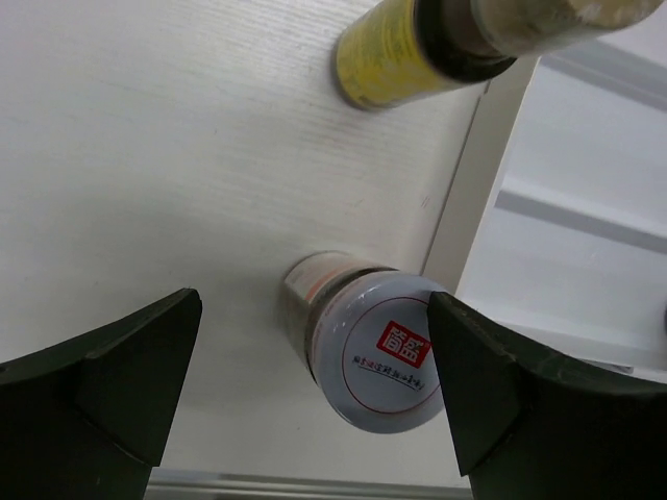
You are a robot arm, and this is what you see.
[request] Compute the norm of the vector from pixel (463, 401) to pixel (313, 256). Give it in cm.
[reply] 13.1 centimetres
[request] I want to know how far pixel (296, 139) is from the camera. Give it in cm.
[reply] 21.4 centimetres
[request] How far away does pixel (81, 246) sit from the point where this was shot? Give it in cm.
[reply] 20.9 centimetres
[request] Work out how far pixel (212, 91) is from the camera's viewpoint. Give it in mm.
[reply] 200 millimetres
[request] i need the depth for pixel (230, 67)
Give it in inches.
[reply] 7.8 inches
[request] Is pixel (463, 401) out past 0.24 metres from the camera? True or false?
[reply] false
